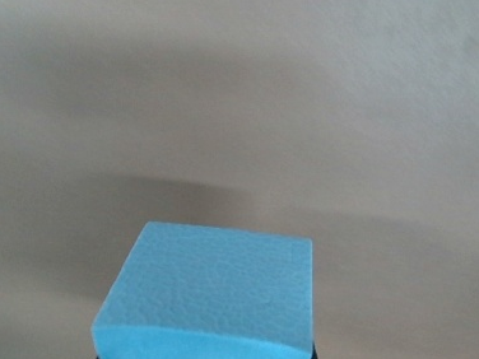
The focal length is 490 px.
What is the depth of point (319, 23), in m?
0.23
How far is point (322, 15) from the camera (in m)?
0.23
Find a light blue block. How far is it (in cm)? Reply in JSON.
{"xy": [204, 323], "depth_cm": 12.5}
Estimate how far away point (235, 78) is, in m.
0.24
